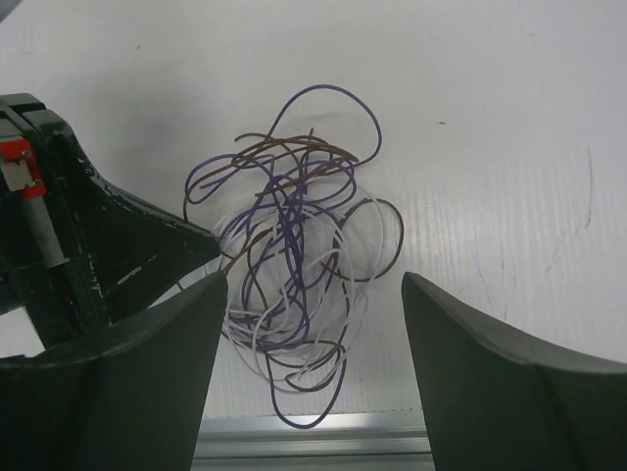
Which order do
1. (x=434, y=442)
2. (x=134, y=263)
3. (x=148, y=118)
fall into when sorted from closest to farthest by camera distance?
(x=434, y=442)
(x=134, y=263)
(x=148, y=118)

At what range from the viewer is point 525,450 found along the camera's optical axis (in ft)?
0.218

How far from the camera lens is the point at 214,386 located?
10.16 inches

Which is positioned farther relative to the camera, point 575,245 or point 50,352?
point 575,245

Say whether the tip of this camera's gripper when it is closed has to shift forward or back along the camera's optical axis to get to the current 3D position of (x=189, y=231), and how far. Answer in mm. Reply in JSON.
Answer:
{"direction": "forward", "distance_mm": 55}

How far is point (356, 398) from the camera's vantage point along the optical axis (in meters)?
0.247

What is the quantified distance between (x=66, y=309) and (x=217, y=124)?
0.508 feet

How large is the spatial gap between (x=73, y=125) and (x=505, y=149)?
0.959 feet

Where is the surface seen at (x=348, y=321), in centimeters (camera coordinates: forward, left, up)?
(24.7, -2.2, -5.2)

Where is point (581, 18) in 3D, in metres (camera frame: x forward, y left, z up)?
(0.232, -0.163, 0.136)

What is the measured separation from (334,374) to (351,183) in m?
0.124

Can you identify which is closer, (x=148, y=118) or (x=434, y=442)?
(x=434, y=442)

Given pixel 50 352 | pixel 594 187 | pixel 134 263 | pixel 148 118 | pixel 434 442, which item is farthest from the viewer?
pixel 148 118

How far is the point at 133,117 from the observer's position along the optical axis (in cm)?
26.3

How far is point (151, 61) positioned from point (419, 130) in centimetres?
18.8

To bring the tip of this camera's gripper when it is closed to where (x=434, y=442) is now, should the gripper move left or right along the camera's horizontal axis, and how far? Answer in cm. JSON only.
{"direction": "right", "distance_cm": 3.7}

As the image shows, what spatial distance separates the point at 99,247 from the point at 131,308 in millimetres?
38

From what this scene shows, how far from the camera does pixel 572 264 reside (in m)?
0.232

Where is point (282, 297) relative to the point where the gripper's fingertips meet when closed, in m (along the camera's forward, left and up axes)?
(0.103, 0.020, -0.020)

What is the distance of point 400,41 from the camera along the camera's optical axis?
244 mm

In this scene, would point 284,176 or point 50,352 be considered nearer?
point 50,352

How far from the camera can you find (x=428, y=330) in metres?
0.118

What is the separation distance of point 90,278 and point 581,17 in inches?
11.99

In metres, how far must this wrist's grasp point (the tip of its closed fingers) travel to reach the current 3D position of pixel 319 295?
0.102

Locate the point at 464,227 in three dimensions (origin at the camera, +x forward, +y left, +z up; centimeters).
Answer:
(23.9, -9.4, 0.8)

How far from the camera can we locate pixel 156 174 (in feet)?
0.857

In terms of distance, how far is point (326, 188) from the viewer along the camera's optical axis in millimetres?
248
